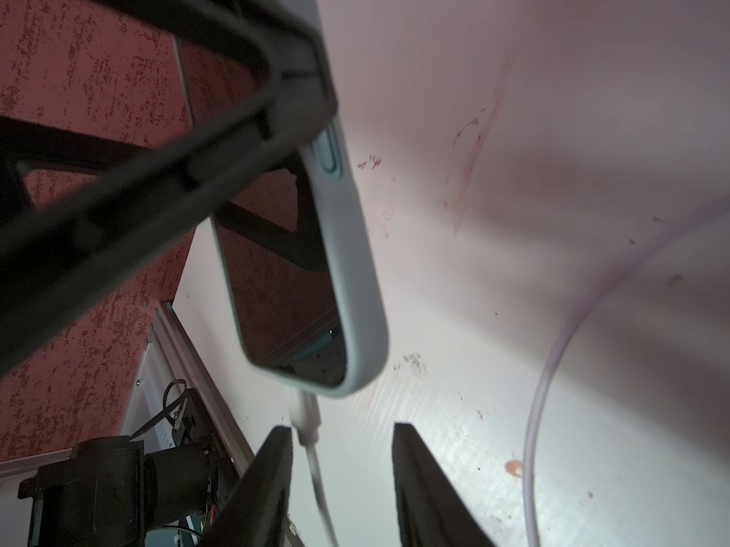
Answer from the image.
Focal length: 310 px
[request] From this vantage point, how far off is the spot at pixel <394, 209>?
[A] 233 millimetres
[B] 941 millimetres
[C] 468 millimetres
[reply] A
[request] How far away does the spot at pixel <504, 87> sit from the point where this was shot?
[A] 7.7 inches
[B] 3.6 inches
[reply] A
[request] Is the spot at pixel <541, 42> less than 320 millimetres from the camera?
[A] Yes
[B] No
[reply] A
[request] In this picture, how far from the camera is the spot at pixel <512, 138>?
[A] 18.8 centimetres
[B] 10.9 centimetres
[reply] A
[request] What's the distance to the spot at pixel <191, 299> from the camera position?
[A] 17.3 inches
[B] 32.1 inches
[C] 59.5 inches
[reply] A
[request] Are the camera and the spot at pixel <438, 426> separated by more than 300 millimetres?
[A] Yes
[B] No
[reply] B
